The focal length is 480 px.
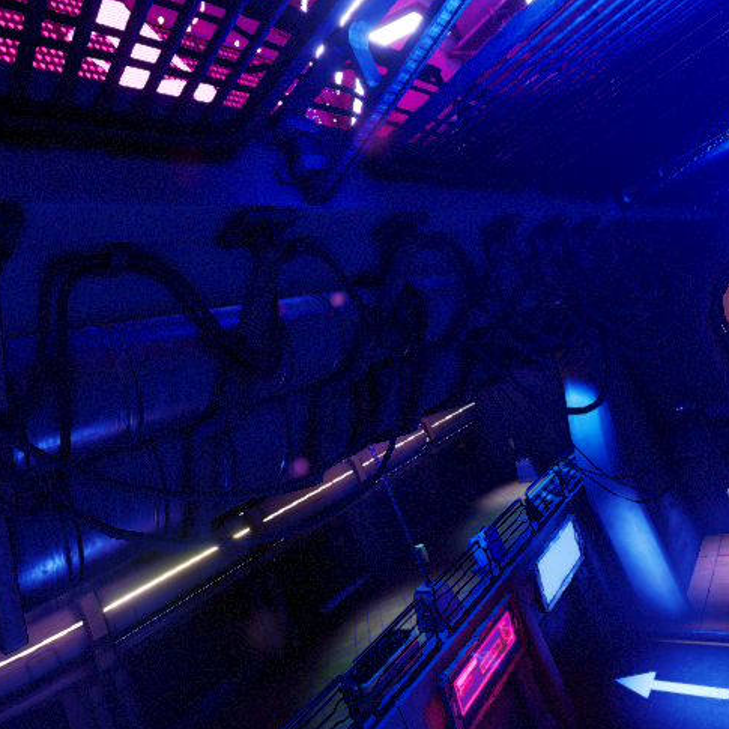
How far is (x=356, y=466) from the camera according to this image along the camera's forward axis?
729 inches

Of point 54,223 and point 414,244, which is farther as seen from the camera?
point 414,244

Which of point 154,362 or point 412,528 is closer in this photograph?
point 154,362

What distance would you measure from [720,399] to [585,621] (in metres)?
10.6

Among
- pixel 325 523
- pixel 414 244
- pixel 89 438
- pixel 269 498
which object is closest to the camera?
pixel 89 438

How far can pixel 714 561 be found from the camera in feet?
64.9

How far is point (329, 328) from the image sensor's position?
433cm

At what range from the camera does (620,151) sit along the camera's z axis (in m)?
6.07

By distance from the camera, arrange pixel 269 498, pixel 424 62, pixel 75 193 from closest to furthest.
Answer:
pixel 75 193
pixel 424 62
pixel 269 498

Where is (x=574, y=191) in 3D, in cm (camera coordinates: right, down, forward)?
(283, -236, 690)

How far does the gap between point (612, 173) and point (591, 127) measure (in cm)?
245

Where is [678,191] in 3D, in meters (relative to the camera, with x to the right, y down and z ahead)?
(6.68, -3.71, 11.09)

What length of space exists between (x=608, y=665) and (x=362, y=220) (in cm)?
1866

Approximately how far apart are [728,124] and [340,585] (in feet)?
55.0

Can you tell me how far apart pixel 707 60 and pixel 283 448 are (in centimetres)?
522

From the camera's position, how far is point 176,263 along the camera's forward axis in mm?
3115

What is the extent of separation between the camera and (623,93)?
4342mm

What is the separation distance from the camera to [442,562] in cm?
1781

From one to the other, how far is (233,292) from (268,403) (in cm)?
124

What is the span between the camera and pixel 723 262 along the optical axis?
20.3 m

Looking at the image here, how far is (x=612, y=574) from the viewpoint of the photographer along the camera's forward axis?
1918cm

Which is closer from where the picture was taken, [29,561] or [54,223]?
[54,223]

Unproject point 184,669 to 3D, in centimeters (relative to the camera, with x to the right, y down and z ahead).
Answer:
(-518, 871, 1317)
